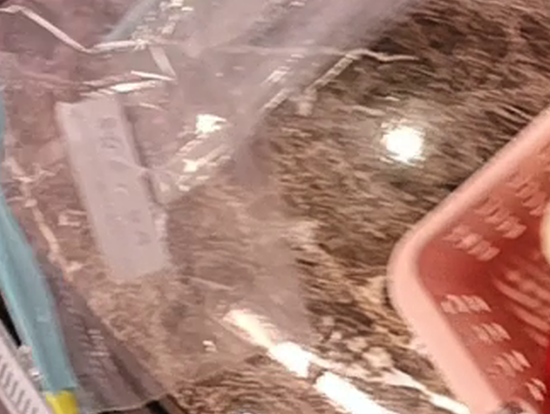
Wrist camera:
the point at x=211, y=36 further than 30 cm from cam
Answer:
Yes.
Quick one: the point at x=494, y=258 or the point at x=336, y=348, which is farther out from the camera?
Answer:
The point at x=336, y=348.
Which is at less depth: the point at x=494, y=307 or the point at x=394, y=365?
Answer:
The point at x=494, y=307.
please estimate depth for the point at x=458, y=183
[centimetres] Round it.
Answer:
About 27 cm.
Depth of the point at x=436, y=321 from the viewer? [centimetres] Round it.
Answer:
About 18 cm.
